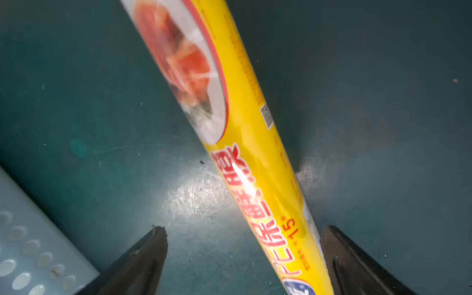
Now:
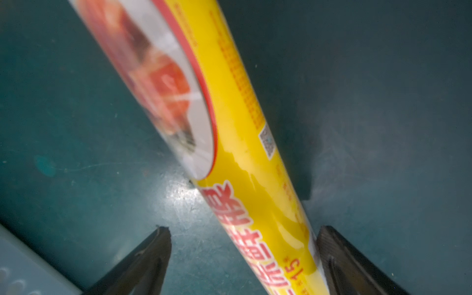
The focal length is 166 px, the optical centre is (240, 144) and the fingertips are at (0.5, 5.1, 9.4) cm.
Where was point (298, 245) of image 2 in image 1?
[293, 207]
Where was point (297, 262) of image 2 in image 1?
[292, 222]
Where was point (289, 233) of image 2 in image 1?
[285, 194]
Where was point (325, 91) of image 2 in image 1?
[314, 81]
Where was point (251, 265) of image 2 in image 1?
[254, 226]
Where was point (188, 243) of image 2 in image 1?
[197, 222]
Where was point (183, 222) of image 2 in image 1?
[193, 201]
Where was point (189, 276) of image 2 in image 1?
[196, 257]
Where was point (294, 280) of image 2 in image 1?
[291, 239]
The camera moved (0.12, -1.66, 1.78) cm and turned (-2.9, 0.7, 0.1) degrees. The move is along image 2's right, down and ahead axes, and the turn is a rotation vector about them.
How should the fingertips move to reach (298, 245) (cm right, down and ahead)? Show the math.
Match in image 1: (293, 207)
Lens distortion: small
Corrected for the turn = (293, 207) rotated by (2.9, -0.7, -0.1) degrees = (290, 197)
Parallax in y = 197 - 245 = -48 px
Pixels from centre = 197 - 144 = 53 px
Depth = (focal length · move down - pixels from centre · move ahead) / parallax = (166 · (-1.66) - 53 · 1.78) / (-48) = (-275.56 - 94.34) / (-48) = -369.9 / (-48) = 7.7 cm
Right of the camera ≈ 2.7 cm
Down from the camera ≈ 4.4 cm
Offset = (right, down, depth) - fingertips = (2.7, 4.4, 7.7) - (0.5, 5.1, 9.4) = (2.2, -0.7, -1.7) cm
Between the fingers? maybe
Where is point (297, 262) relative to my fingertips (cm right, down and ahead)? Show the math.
Match in image 1: (292, 222)
Lens distortion: small
Corrected for the turn = (292, 222) rotated by (2.9, -0.7, -0.1) degrees = (289, 212)
Parallax in y = 212 - 262 = -50 px
Pixels from centre = 212 - 144 = 68 px
Depth = (focal length · move down - pixels from centre · move ahead) / parallax = (166 · (-1.66) - 68 · 1.78) / (-50) = (-275.56 - 121.04) / (-50) = -396.6 / (-50) = 7.9 cm
Right of the camera ≈ 2.7 cm
Down from the camera ≈ 5.3 cm
Offset = (right, down, depth) - fingertips = (2.7, 5.3, 7.9) - (0.5, 5.1, 9.4) = (2.2, 0.2, -1.5) cm
Between the fingers? maybe
